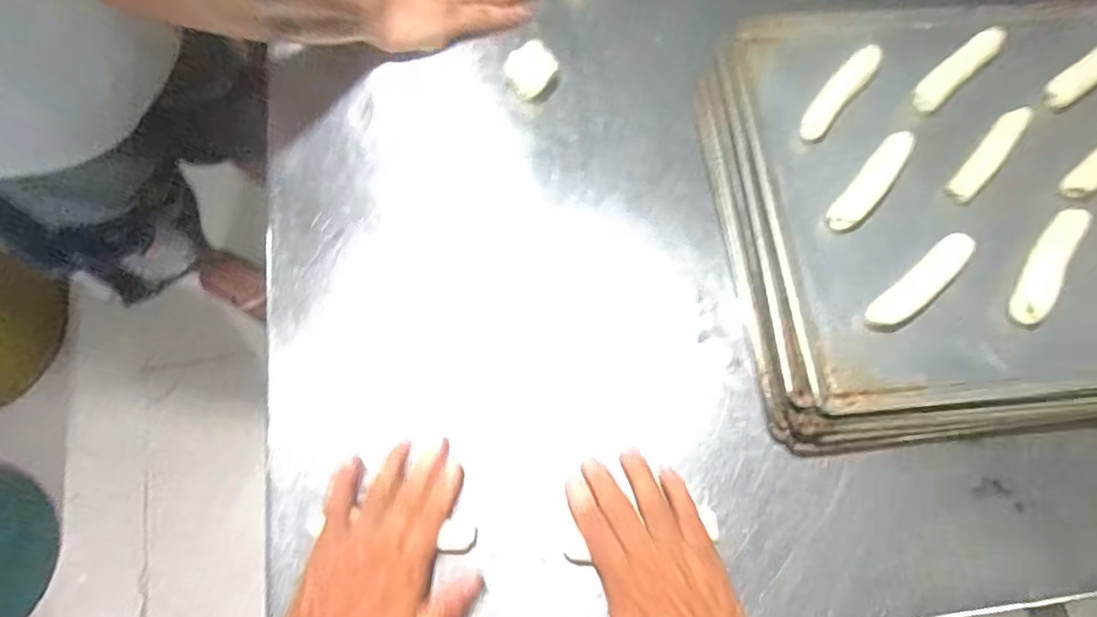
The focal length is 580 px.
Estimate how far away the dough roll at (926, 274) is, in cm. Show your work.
Edge pixels: (873, 327), (972, 238)
Physical span ≈ 9.8 cm
Span in the image = √((972 - 873)² + (327 - 238)²) = 133 px
Depth = focal length · physical span / span in the image = 580 · 9.8 / 133 = 42.7 cm
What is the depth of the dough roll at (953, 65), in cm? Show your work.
Edge pixels: (914, 107), (1001, 28)
Physical span ≈ 9.8 cm
Span in the image = √((1001 - 914)² + (107 - 28)²) = 118 px
Depth = focal length · physical span / span in the image = 580 · 9.8 / 118 = 48.2 cm
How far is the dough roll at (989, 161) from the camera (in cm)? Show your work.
Edge pixels: (1027, 106), (954, 200)
Physical span ≈ 9.4 cm
Span in the image = √((1027 - 954)² + (200 - 106)²) = 119 px
Depth = focal length · physical span / span in the image = 580 · 9.4 / 119 = 45.8 cm
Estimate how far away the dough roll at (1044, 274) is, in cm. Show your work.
Edge pixels: (1073, 208), (1021, 325)
Physical span ≈ 9.5 cm
Span in the image = √((1073 - 1021)² + (325 - 208)²) = 128 px
Depth = focal length · physical span / span in the image = 580 · 9.5 / 128 = 43.0 cm
